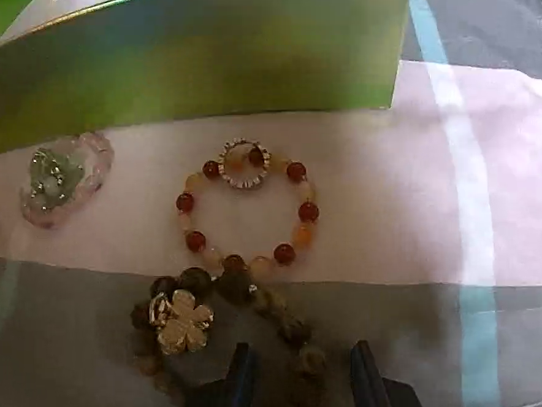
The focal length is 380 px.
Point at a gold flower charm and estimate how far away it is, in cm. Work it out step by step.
Location: (186, 322)
Endpoints: (176, 354), (191, 293)
Size in pixels = sqrt((191 - 176)^2 + (354 - 293)^2) = 63 px
Real size ≈ 2.2 cm
Depth = focal length * real size / size in pixels = 380 * 2.2 / 63 = 13.3 cm
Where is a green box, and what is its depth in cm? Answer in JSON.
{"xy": [288, 39], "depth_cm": 13.0}
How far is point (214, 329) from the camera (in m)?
0.130
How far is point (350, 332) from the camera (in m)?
0.128
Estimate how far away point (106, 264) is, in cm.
14.2
